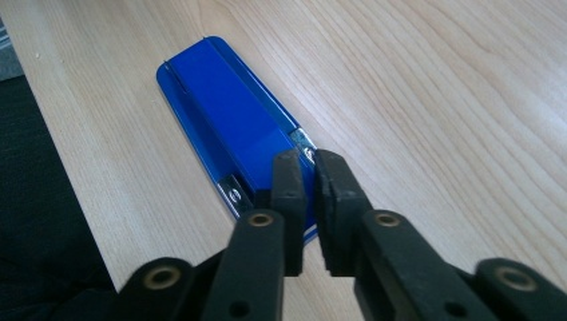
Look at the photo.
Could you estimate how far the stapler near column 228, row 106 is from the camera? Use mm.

Maybe 142 mm.

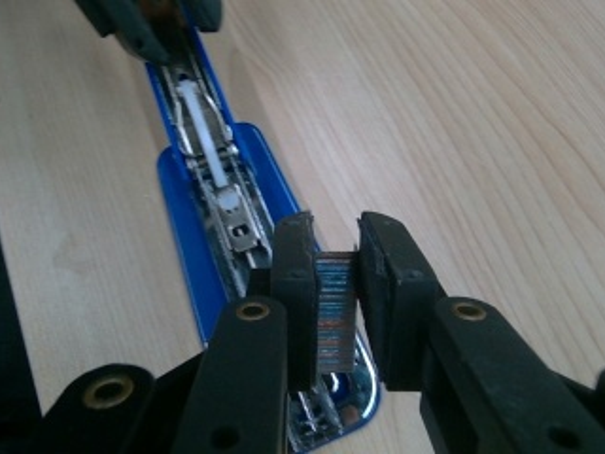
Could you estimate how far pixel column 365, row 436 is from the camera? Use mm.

Maybe 154 mm.

